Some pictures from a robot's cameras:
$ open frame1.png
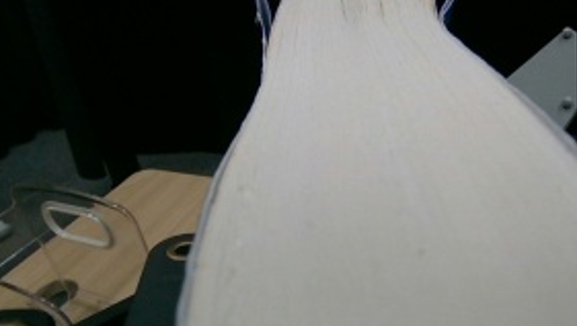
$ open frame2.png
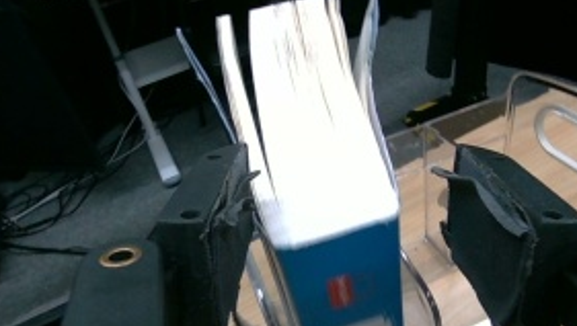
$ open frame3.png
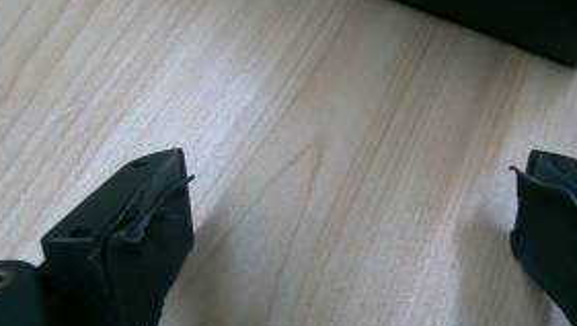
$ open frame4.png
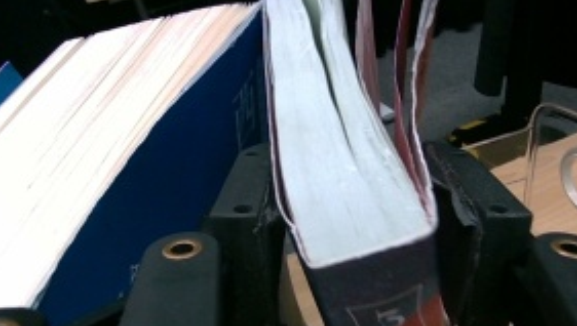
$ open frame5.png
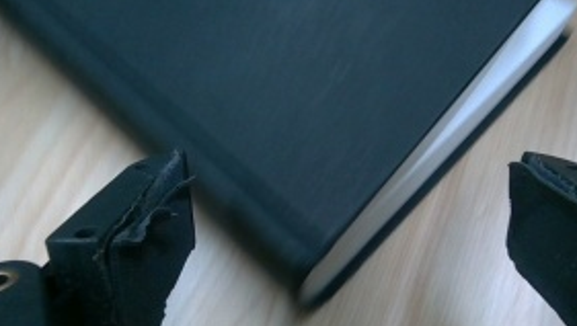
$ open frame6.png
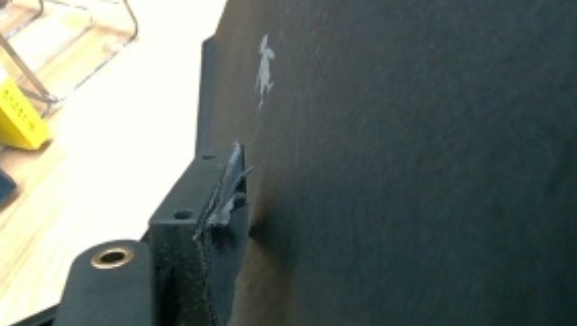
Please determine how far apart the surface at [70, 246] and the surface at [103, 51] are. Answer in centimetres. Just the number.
15.4
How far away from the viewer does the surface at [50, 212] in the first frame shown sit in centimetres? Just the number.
40.2
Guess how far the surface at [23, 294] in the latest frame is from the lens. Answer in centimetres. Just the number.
20.0
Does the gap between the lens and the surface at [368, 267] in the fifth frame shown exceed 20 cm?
no
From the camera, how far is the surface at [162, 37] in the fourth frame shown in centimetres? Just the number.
16.3
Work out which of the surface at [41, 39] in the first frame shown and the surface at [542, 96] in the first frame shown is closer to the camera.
surface at [542, 96] in the first frame shown
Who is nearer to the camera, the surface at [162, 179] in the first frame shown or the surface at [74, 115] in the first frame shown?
surface at [162, 179] in the first frame shown
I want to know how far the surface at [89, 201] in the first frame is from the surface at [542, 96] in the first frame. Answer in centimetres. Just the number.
32.7
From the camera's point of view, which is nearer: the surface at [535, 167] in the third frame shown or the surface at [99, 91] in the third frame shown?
surface at [535, 167] in the third frame shown
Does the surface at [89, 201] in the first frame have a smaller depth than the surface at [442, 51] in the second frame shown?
yes
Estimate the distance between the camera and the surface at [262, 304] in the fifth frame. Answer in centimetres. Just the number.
13.0
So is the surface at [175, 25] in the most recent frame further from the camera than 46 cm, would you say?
no
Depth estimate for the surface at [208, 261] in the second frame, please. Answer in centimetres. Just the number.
7.9
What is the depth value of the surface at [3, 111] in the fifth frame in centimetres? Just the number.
18.7
